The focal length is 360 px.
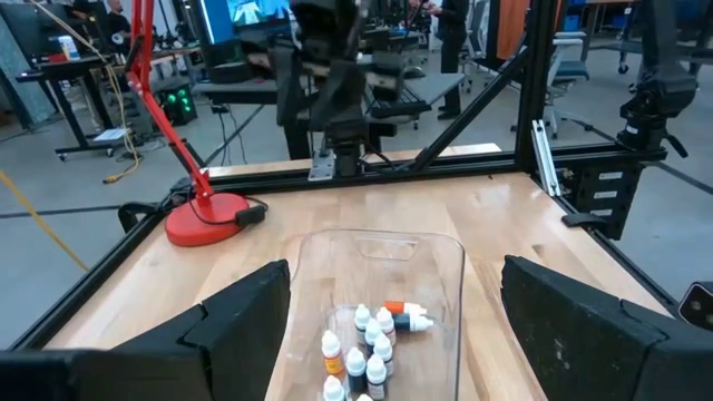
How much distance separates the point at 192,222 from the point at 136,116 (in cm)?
382.0

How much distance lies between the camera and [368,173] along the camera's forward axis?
2.447ft

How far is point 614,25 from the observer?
4445 mm

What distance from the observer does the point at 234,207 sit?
2.069ft

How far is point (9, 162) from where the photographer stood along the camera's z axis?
3.771 meters

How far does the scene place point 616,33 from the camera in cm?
448.5

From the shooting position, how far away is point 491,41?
14.590 ft

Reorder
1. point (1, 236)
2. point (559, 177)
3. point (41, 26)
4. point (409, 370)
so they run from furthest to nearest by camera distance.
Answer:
point (41, 26)
point (1, 236)
point (559, 177)
point (409, 370)

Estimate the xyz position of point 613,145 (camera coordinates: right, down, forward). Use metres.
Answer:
(0.535, -0.125, 0.753)

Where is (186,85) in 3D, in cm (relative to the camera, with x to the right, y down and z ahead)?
(-212.2, -146.4, 440.0)

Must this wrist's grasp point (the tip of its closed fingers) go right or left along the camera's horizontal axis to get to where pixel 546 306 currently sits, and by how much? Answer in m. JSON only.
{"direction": "right", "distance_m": 0.033}

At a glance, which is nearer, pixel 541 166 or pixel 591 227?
pixel 591 227

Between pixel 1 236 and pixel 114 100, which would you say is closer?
pixel 1 236

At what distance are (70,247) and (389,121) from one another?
2.290 metres

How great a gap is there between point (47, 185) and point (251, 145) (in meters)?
1.788

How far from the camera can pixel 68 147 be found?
3.800 m

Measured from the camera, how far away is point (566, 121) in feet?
10.867

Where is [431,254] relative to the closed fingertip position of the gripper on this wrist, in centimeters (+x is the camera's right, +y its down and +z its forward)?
(6.5, 3.3, 26.4)

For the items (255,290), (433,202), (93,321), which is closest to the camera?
(255,290)

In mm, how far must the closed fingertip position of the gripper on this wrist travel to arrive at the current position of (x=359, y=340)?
305

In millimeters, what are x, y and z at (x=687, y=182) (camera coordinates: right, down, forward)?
(2119, -144, 2302)

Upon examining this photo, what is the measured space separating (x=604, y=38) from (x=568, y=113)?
6.963 feet

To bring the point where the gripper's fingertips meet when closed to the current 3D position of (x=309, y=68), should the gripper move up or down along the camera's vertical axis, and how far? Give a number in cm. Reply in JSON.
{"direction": "up", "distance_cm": 16.9}

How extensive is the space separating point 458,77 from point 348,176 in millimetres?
767

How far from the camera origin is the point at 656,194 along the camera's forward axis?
87.28 inches

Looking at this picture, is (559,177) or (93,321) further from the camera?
(559,177)

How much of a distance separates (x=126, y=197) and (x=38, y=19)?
6.785 ft
